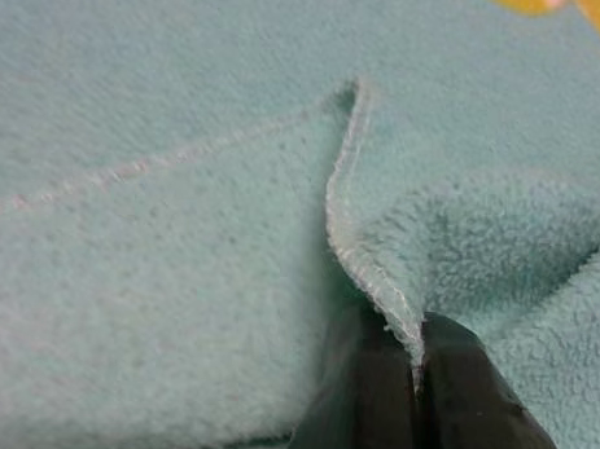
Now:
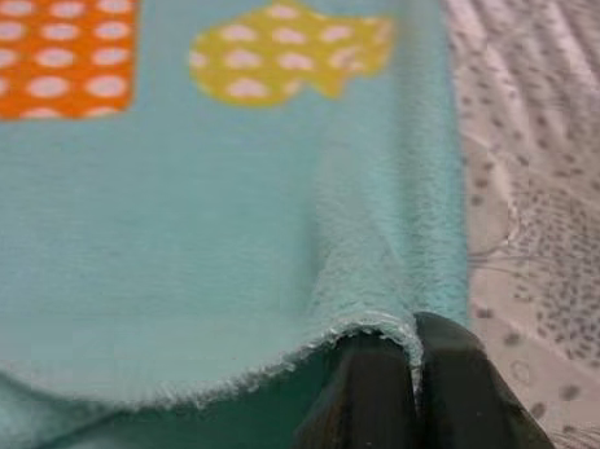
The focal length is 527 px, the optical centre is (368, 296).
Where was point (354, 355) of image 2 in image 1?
on the gripper
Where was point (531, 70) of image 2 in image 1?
out of view
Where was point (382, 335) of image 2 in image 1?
on the gripper
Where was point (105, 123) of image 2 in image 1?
out of view
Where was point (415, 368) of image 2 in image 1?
on the gripper
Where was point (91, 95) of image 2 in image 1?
out of view
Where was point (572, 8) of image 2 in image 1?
out of view
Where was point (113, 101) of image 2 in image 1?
out of view
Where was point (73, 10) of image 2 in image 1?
out of view
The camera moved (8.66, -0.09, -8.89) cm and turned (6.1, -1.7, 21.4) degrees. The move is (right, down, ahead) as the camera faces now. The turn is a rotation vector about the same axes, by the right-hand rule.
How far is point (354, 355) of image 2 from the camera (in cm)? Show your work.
In image 1: it moves with the camera, so can't triangulate
Depth ≈ 7.3 cm
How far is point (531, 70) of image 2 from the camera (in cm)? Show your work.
In image 1: out of view, so can't triangulate
Depth ≈ 35.2 cm
